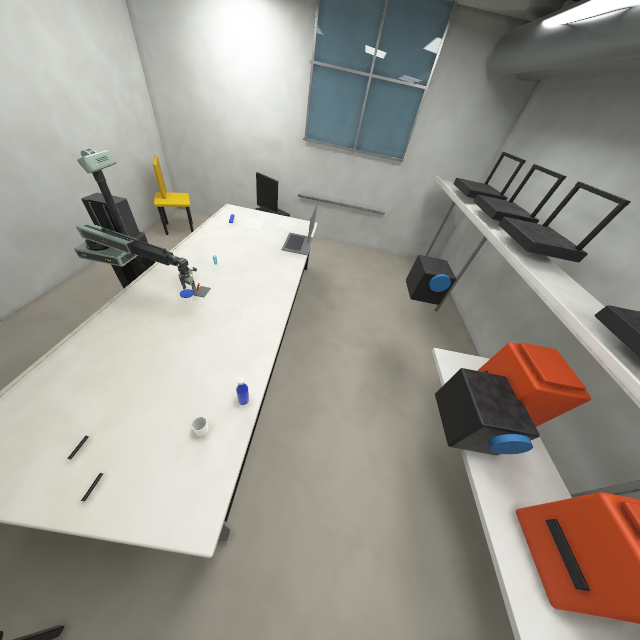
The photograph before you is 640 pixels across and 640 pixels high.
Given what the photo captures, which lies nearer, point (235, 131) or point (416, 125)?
point (416, 125)

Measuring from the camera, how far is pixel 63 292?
105.98 inches

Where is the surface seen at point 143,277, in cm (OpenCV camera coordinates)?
(-149.3, -35.9, 199.9)

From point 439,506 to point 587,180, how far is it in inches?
122.20

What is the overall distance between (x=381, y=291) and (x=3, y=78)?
4.365 metres

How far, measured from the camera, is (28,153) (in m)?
2.282

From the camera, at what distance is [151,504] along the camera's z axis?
1012 millimetres

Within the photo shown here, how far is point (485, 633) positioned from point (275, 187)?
15.996 feet

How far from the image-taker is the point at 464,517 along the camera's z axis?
1.783m

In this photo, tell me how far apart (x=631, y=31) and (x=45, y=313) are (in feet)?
16.422

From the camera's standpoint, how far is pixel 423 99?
122.95 inches

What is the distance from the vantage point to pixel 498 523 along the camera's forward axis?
1.129 m

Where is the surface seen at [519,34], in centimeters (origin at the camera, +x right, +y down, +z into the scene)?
(193.1, -276.3, 228.7)

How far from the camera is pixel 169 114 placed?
360.7cm

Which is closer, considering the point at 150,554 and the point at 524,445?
the point at 524,445

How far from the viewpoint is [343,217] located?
4354 mm

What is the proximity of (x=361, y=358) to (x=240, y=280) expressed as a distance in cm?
154.4

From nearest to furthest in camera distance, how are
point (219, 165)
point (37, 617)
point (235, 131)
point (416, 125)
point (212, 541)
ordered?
point (212, 541)
point (37, 617)
point (416, 125)
point (235, 131)
point (219, 165)

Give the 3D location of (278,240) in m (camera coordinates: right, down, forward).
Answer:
(-0.496, -0.950, 2.824)

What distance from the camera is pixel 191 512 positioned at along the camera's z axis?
1.014m

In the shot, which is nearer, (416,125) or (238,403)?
(238,403)

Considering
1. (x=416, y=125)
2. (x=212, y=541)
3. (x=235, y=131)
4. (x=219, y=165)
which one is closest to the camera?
(x=212, y=541)

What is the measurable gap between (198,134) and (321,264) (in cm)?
280.1
